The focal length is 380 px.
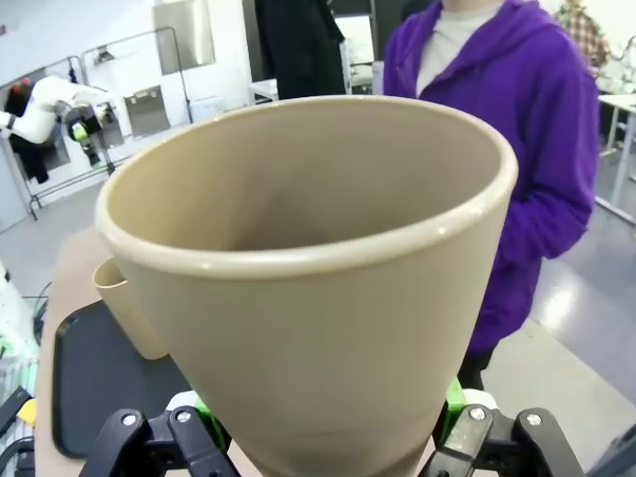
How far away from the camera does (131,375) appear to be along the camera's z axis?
51.2 cm

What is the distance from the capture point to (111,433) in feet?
0.275

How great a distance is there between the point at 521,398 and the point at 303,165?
1554 millimetres

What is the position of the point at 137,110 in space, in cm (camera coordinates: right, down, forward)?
(-191.2, -137.1, 358.5)

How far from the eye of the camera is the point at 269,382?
0.206ft

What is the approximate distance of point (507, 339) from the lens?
1531 mm

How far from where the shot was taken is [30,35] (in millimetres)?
2633

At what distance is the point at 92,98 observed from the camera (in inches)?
30.62

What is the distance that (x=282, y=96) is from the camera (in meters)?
2.287

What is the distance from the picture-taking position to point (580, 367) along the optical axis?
4.311 ft

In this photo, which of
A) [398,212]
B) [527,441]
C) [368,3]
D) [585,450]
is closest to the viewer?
[527,441]

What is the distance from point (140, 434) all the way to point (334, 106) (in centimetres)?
10.9

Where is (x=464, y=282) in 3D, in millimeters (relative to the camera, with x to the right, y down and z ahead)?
(24, 7, 59)

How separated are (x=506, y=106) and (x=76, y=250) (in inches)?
39.59

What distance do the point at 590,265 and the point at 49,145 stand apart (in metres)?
4.720

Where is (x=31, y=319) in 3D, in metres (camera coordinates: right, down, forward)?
(-0.755, 0.202, 0.783)

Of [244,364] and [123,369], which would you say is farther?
[123,369]

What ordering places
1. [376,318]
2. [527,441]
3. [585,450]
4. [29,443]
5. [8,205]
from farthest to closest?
[8,205] > [585,450] > [29,443] > [527,441] > [376,318]

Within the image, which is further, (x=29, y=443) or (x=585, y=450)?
(x=585, y=450)

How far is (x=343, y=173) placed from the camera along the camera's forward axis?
116 millimetres

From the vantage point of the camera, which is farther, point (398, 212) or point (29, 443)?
point (29, 443)

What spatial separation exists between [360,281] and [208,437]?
68 mm

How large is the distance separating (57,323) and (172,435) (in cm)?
73.1
